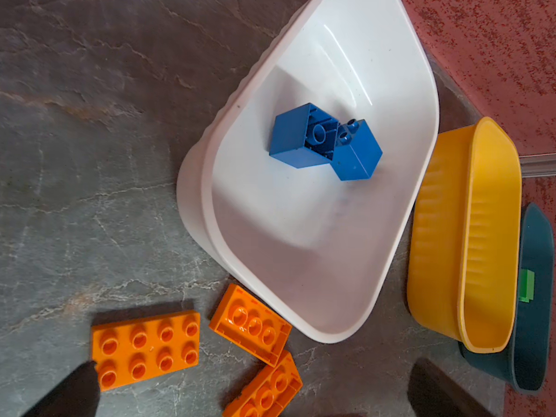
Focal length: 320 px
Where is the glossy blue brick seen at (358, 152) relative to the orange brick seen at (141, 349) in the image, left or right? Format: JSON
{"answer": "right"}

Can you tell me if the orange brick seen at (141, 349) is narrow enough for a gripper that opens to 7 cm? Format: JSON
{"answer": true}

The glossy blue brick seen at (358, 152) stays where it is. Does the orange brick seen at (141, 349) need to move up or down in the image to get there? Format: JSON
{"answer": "up"}

Against the glossy blue brick seen at (358, 152) as a reference, what is the depth of the orange brick seen at (141, 349) relative to the camera? Answer farther or closer. Format: JSON
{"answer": "closer"}

